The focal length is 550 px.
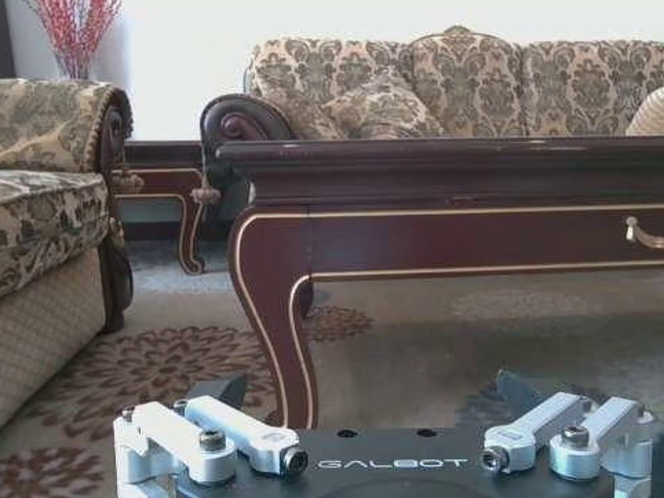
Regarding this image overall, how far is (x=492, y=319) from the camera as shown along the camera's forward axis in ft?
5.026

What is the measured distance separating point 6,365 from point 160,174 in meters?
1.174

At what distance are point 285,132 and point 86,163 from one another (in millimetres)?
759

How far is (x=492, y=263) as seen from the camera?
2.743 ft

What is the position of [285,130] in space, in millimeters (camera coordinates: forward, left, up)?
(1925, 161, 419)

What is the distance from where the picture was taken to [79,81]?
1.407 m

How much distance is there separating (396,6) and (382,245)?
227.2cm

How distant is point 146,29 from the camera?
268.0 centimetres

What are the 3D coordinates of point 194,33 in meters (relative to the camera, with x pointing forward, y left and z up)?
(2.697, 0.673, 1.061)

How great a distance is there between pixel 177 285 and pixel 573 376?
1.346 m

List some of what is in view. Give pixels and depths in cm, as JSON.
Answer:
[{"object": "table", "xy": [496, 215], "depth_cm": 81.6}]

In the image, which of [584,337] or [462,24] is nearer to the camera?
[584,337]

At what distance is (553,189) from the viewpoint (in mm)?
811

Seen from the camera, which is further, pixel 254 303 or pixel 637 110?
pixel 637 110

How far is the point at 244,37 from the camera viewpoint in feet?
8.907

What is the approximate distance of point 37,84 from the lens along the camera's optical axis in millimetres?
1349

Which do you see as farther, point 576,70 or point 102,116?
point 576,70

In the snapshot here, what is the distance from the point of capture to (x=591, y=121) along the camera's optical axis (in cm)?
250.4
